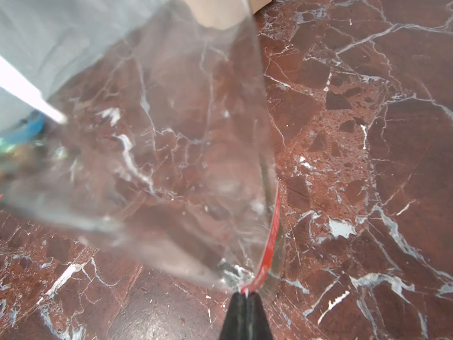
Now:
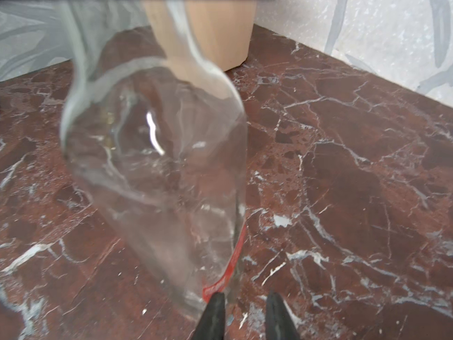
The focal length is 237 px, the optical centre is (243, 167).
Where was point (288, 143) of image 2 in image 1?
[345, 108]
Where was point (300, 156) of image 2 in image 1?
[363, 127]
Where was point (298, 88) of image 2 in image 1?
[355, 19]
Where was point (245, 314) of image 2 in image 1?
out of view
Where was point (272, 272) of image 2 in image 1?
[330, 305]
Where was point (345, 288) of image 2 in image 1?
[443, 334]
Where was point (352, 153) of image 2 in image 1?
[447, 111]
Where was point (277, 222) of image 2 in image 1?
[334, 231]
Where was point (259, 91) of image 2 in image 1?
[299, 34]
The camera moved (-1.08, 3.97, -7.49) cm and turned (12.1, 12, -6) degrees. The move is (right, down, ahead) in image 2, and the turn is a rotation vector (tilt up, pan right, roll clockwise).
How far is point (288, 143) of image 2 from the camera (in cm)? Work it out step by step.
In image 1: (345, 108)
Lens distortion: small, but non-square pixels can throw off triangulation
Estimated depth: about 35.2 cm
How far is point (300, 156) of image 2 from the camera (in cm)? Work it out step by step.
In image 1: (363, 127)
Lens distortion: small
Without the rotation = (363, 127) rotated by (-12.1, -12, 6) degrees = (306, 188)
Parallax in y = 188 - 156 = 32 px
Pixels from centre = 188 - 167 = 21 px
Depth = (focal length * move down - pixels from centre * move ahead) / parallax = (237 * 3.97 - 21 * (-7.49)) / 32 = (940.89 - (-157.29)) / 32 = 1098.18 / 32 = 34.3 cm
